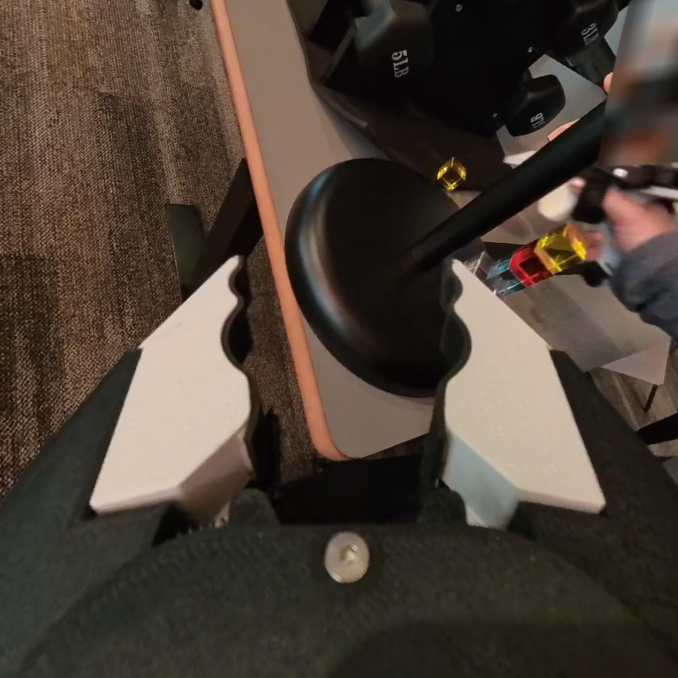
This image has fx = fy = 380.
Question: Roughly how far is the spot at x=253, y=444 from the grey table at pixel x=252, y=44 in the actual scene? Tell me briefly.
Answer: Roughly 0.447 m.

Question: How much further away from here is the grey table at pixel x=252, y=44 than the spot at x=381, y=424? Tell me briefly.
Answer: Around 0.054 m, I think.

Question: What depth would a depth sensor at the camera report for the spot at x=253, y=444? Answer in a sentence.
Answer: The spot at x=253, y=444 sits about 0.074 m away.

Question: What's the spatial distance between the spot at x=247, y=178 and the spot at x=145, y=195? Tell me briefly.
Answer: 0.605 m

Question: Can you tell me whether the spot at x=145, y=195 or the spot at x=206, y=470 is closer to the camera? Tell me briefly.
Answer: The spot at x=206, y=470, it seems.

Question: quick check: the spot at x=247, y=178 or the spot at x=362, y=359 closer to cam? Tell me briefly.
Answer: Closer: the spot at x=362, y=359

